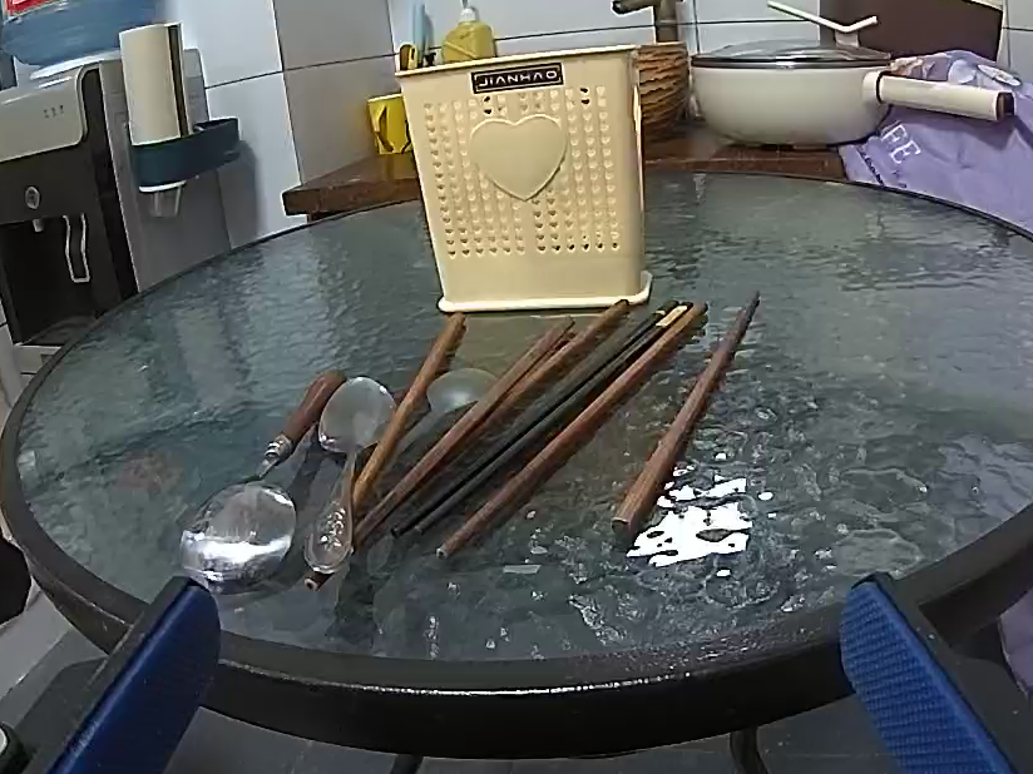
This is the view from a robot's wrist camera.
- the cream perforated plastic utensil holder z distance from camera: 44.9 cm
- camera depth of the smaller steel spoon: 34.3 cm
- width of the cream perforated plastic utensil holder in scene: 13.4 cm
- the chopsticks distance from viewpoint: 34.8 cm
